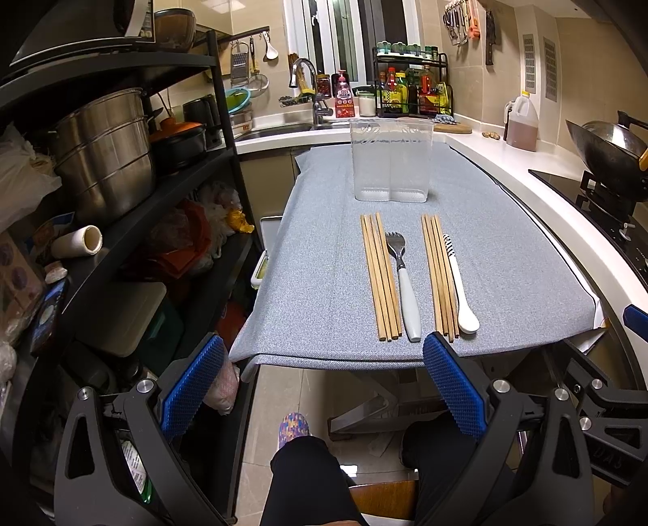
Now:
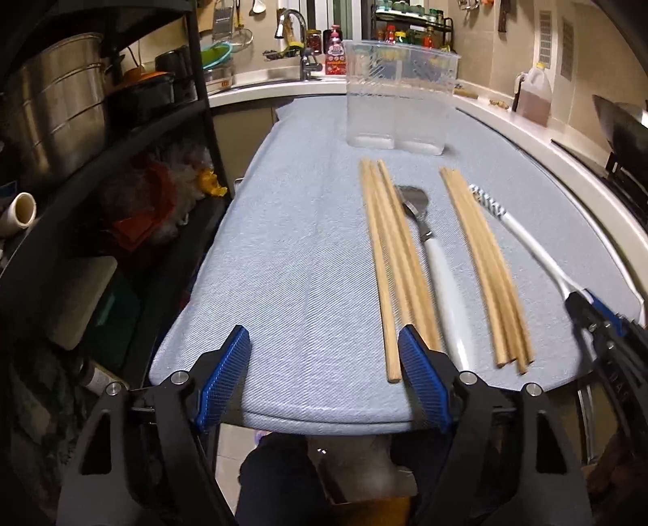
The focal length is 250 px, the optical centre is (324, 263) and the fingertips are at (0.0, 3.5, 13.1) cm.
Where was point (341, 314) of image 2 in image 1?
[349, 310]
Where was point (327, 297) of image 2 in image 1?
[341, 302]
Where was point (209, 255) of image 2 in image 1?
[267, 280]
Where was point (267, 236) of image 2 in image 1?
[306, 270]
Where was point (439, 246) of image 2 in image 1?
[407, 272]
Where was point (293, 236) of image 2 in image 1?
[321, 269]
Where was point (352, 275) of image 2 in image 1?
[356, 290]
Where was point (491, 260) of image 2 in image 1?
[442, 279]
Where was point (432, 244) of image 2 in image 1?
[402, 272]
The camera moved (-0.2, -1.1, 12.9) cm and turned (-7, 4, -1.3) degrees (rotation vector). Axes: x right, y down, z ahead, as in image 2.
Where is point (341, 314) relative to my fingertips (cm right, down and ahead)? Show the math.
Match in image 1: (349, 310)
Lens distortion: small
Without the rotation = (349, 310) rotated by (7, -4, 1.3) degrees = (330, 279)
Shift in y = 279 - 314 = -35 px
Pixels from centre = 279 - 263 = 16 px
Depth = (focal length * move down - pixels from centre * move ahead) / shift = (250 * (-1.1) - 16 * 12.9) / (-35) = (-275 - 206.4) / (-35) = -481.4 / (-35) = 13.8 cm
Right of the camera = (x - centre x) * depth / focal length = (341 - 324) * 13.8 / 250 = 0.9 cm
Down from the camera = (y - centre y) * depth / focal length = (314 - 263) * 13.8 / 250 = 2.8 cm
Offset = (right, down, depth) - fingertips = (0.9, 2.8, 13.8) - (0.0, 3.5, 13.1) = (0.9, -0.7, 0.7) cm
Between the fingers? maybe
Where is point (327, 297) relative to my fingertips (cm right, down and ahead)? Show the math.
Match in image 1: (341, 302)
Lens distortion: small
Without the rotation = (341, 302) rotated by (7, -4, 1.3) degrees = (323, 271)
Shift in y = 271 - 297 = -26 px
Pixels from centre = 271 - 263 = 8 px
Depth = (focal length * move down - pixels from centre * move ahead) / shift = (250 * (-1.1) - 8 * 12.9) / (-26) = (-275 - 103.2) / (-26) = -378.2 / (-26) = 14.5 cm
Right of the camera = (x - centre x) * depth / focal length = (327 - 324) * 14.5 / 250 = 0.2 cm
Down from the camera = (y - centre y) * depth / focal length = (297 - 263) * 14.5 / 250 = 2.0 cm
Offset = (right, down, depth) - fingertips = (0.2, 2.0, 14.5) - (0.0, 3.5, 13.1) = (0.2, -1.5, 1.4) cm
Between the fingers? no
